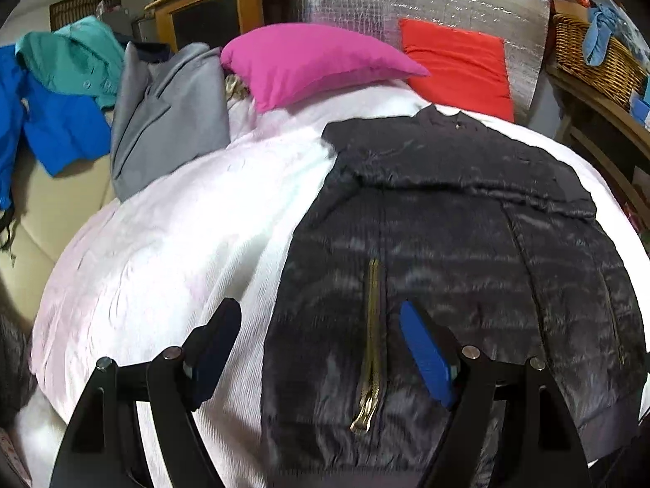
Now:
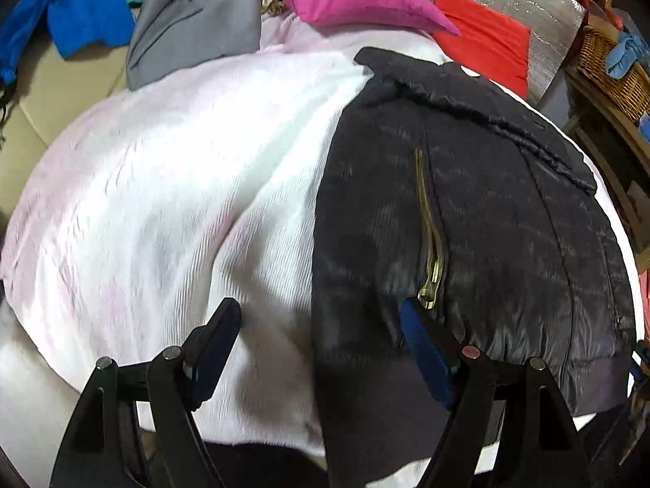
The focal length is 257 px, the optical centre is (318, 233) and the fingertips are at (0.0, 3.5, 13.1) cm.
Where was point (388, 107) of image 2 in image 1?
[341, 213]
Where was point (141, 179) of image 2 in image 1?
[136, 309]
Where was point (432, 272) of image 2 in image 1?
[365, 405]
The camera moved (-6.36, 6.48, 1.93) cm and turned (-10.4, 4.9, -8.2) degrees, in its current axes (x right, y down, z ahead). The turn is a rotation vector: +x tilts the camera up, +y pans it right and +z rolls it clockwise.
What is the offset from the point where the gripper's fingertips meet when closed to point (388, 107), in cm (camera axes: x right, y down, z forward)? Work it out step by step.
Match in image 1: (341, 213)
Lens distortion: too large to triangulate
Depth by eye ≈ 24.3 cm
Right of the camera ≈ 7.5 cm
Down from the camera ≈ -13.4 cm
Offset = (right, down, depth) - fingertips = (7.5, -13.4, 24.3) - (0.0, 3.5, 13.1) = (7.5, -16.9, 11.2) cm
Would closing now pinch that exact spot? no
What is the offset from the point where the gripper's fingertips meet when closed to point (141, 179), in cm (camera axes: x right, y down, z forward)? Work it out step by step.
Match in image 1: (136, 309)
Lens distortion: too large to triangulate
Depth by eye ≈ 18.7 cm
Right of the camera ≈ -15.9 cm
Down from the camera ≈ -4.9 cm
Offset = (right, down, depth) - fingertips = (-15.9, -4.9, 18.7) - (0.0, 3.5, 13.1) = (-15.9, -8.4, 5.6) cm
Would closing now pinch that exact spot? no
